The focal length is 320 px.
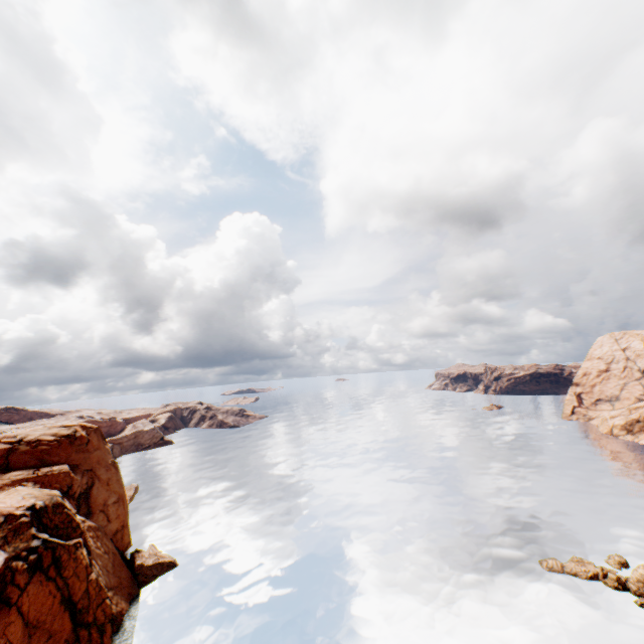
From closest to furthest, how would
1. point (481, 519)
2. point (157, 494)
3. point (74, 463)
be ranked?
point (74, 463), point (481, 519), point (157, 494)

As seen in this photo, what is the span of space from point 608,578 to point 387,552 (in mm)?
23629

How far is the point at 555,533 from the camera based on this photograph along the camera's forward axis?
4416 cm

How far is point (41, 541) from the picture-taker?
26359 mm

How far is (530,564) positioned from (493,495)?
19321mm

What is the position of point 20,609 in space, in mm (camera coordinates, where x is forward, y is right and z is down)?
(22875, -21410, 20409)

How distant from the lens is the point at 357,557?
4238 cm

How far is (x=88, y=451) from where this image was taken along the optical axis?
47281mm

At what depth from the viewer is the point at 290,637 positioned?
31.0 metres

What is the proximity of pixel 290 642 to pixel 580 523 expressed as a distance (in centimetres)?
4293

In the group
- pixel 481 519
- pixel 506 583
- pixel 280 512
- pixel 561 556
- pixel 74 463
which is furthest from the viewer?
pixel 280 512

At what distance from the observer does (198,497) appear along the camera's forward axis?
66812mm

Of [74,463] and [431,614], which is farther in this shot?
[74,463]

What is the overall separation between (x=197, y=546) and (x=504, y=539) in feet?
144

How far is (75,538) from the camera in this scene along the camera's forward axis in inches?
1185

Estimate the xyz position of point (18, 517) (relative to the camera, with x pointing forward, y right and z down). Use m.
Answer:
(26.81, -25.26, 16.30)

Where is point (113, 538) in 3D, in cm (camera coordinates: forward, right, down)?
(4594, -2979, 3094)

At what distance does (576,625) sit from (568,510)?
24911 millimetres

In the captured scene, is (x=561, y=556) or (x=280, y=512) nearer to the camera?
(x=561, y=556)

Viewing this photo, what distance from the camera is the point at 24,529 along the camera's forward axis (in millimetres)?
26328

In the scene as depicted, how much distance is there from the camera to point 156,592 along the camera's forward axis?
3891cm

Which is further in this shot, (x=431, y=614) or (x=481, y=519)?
(x=481, y=519)

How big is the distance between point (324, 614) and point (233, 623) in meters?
9.36
